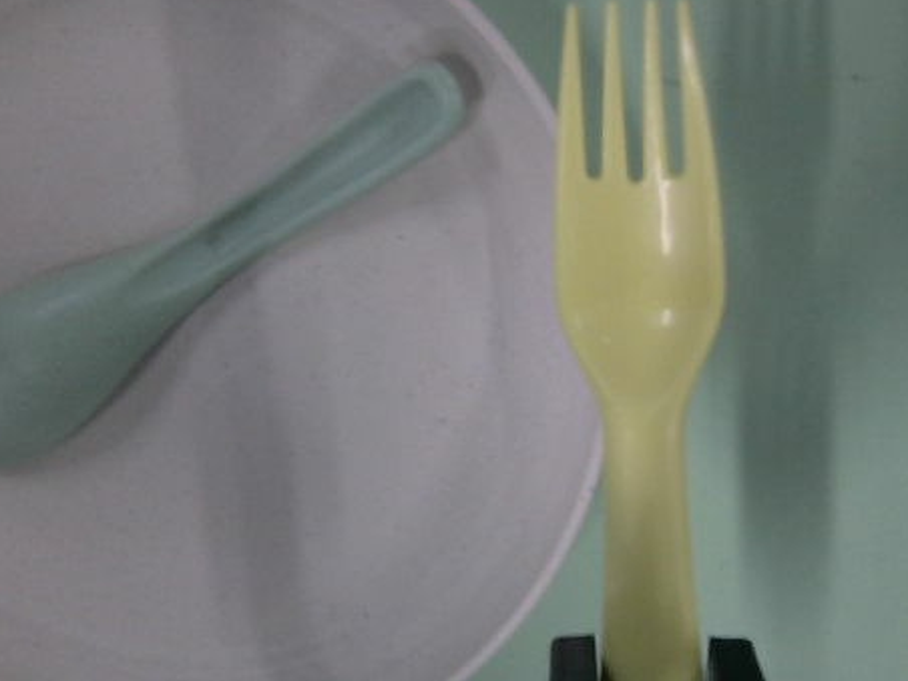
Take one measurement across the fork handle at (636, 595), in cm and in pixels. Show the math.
Actual size ≈ 1.5 cm
Endpoints: (605, 598), (693, 591)
Size in the image = √((693 - 605)² + (598 - 591)²) = 88 px
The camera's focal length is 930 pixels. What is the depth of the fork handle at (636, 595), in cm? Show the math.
Depth = focal length · actual size / size in the image = 930 · 1.5 / 88 = 15.9 cm
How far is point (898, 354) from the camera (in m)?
0.23
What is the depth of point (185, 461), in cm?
22.3
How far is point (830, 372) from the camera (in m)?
0.23
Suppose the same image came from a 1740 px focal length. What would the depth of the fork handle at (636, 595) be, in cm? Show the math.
Depth = focal length · actual size / size in the image = 1740 · 1.5 / 88 = 29.7 cm
